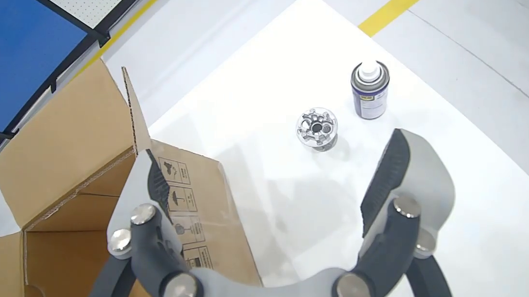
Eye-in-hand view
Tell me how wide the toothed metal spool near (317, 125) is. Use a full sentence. The toothed metal spool near (317, 125) is approximately 6 centimeters in width.
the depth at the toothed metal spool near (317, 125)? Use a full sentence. The toothed metal spool near (317, 125) sits 33 centimeters from the camera.
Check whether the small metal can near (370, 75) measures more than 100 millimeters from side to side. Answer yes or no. no
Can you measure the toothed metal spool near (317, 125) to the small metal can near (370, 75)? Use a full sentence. The actual distance between the toothed metal spool near (317, 125) and the small metal can near (370, 75) is close to 10 centimeters.
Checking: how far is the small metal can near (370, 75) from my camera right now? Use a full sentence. The small metal can near (370, 75) appears at a camera distance of 27 centimeters.
